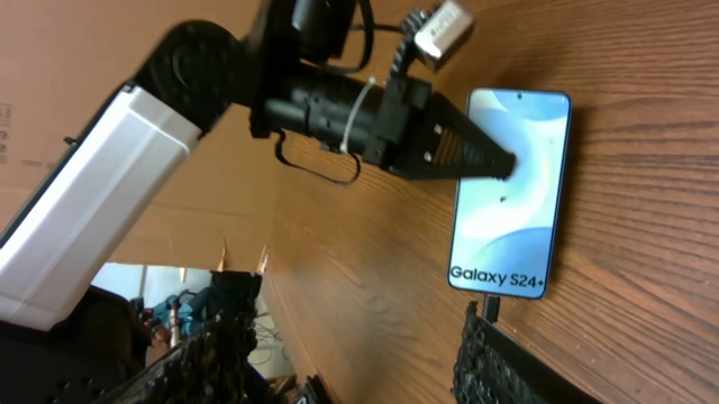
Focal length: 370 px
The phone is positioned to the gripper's right.
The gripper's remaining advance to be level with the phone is 17.9 cm.
